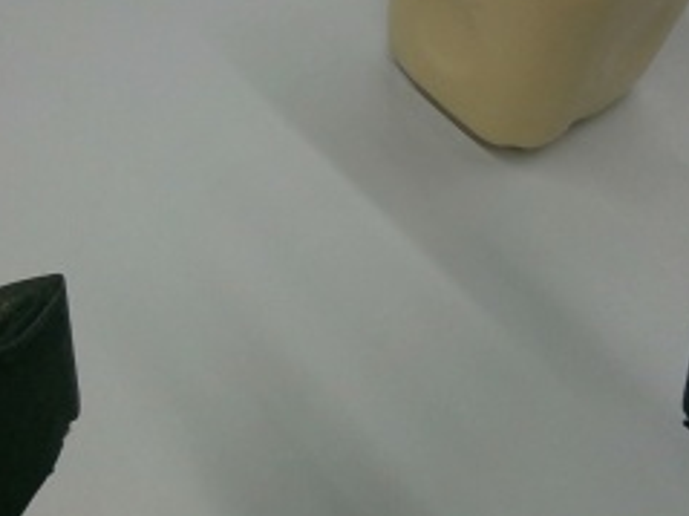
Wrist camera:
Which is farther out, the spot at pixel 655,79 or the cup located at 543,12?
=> the spot at pixel 655,79
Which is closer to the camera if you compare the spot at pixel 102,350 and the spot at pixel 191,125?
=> the spot at pixel 102,350
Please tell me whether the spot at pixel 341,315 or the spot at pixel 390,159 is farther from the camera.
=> the spot at pixel 390,159
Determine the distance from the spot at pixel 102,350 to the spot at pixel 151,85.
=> 12 centimetres
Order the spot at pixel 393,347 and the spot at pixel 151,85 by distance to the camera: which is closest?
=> the spot at pixel 393,347
